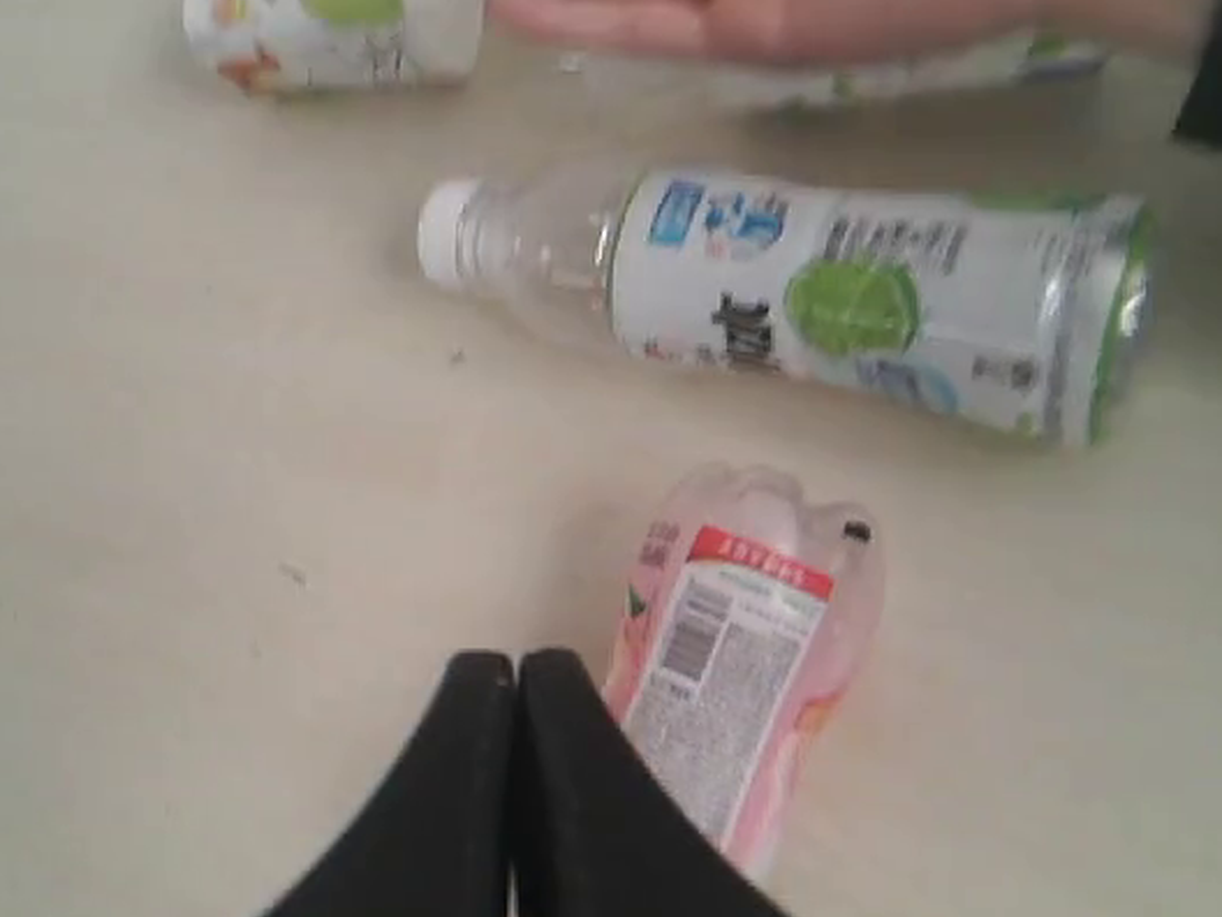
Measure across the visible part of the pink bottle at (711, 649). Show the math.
True size ≈ 5.9 cm
Endpoints: (626, 611), (835, 705)
Apparent size = √((835 − 626)² + (705 − 611)²) = 229 px
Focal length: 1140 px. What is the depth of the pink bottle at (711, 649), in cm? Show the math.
Depth = focal length × true size / apparent size = 1140 × 5.9 / 229 = 29.4 cm
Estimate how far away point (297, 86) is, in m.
0.49
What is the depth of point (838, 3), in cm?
26.8
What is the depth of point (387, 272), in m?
0.46
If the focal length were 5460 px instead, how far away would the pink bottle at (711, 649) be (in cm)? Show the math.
Depth = focal length × true size / apparent size = 5460 × 5.9 / 229 = 140.7 cm
